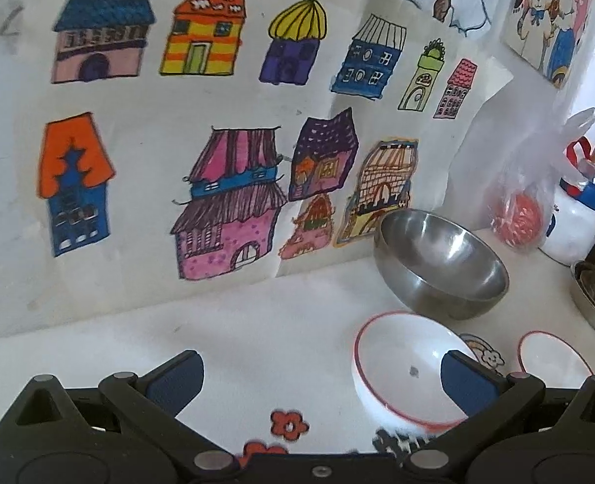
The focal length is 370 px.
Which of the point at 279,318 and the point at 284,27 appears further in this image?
the point at 279,318

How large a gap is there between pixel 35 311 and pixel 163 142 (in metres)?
0.13

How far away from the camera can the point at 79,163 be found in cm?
16.4

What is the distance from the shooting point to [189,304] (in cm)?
24.8

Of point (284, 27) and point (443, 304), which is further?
point (443, 304)

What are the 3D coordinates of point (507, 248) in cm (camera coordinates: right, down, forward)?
(28.6, 0.5, 44.8)

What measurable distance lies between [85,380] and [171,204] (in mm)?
117

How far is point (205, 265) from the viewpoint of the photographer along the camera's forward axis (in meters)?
0.25

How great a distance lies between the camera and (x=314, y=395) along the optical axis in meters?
0.21

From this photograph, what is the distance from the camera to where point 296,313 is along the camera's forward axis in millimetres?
268

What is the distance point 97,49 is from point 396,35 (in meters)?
0.19

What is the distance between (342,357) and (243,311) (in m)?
0.08

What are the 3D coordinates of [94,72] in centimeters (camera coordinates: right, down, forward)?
(-9.7, -8.1, 14.3)

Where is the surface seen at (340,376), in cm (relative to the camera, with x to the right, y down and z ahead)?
(2.7, 8.7, 22.7)

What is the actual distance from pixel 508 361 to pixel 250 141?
269 millimetres

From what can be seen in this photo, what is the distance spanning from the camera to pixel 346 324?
0.27 metres

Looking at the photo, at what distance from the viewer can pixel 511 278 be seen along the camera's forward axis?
0.39 m

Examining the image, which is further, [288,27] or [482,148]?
[482,148]

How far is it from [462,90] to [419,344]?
23.0 centimetres

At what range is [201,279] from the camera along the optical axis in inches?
10.17

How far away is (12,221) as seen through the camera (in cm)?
15.4

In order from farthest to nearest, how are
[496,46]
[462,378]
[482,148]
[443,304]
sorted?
1. [482,148]
2. [496,46]
3. [443,304]
4. [462,378]

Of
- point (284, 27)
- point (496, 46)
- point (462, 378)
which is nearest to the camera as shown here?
point (462, 378)
